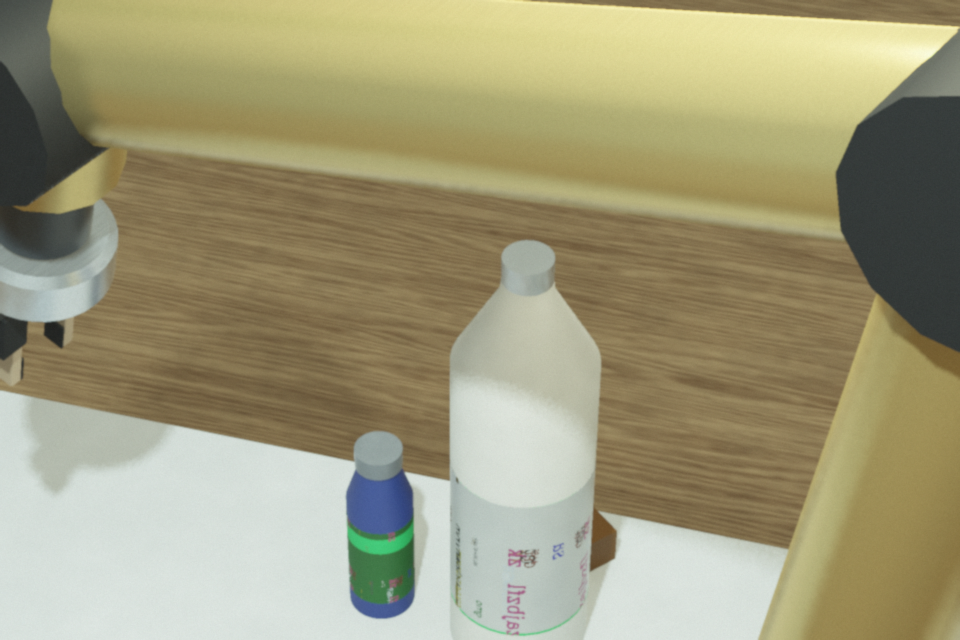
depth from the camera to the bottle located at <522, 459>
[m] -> 1.4
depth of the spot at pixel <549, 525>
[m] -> 1.4
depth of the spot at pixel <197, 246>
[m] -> 3.1
